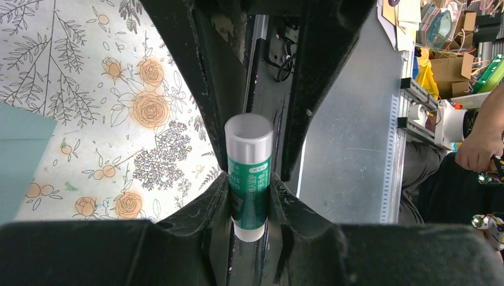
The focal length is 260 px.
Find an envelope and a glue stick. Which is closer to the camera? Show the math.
Envelope: at (27, 128), depth ~ 21.7 cm
Glue stick: at (249, 129), depth ~ 10.1 cm
Depths: 10.1 < 21.7
Answer: glue stick
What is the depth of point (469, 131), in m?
0.84
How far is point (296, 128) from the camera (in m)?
0.10
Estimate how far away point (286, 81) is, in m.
0.41
